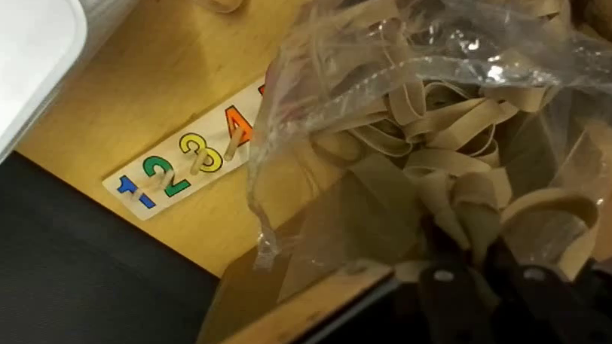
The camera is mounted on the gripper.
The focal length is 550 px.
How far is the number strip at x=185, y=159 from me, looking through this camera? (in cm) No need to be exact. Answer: 49 centimetres.
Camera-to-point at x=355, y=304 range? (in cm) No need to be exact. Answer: 11 centimetres.
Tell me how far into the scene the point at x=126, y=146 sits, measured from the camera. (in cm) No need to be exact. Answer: 50 centimetres.
